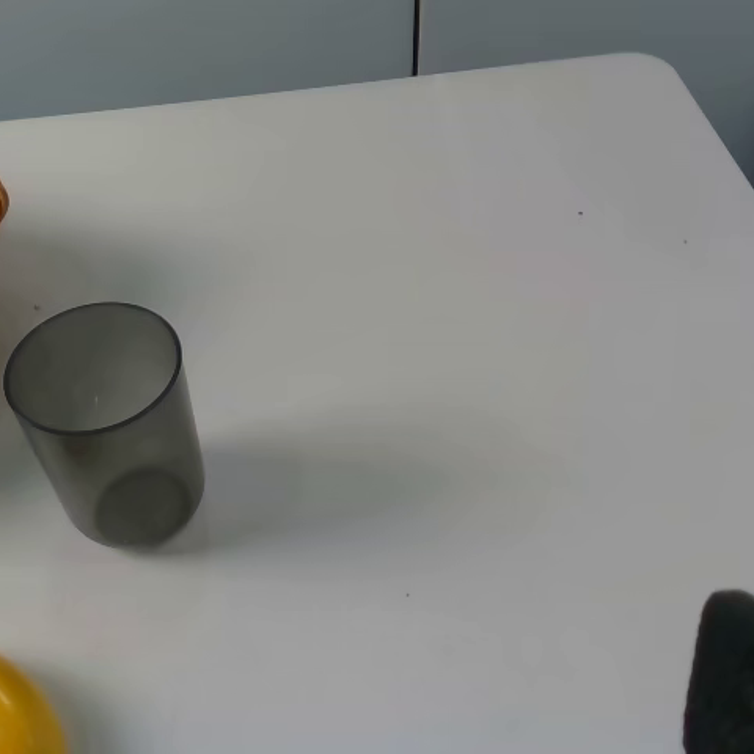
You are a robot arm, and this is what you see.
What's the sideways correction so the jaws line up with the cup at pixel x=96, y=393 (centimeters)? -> left 7.6
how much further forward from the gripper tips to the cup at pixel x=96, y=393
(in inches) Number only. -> 10.7
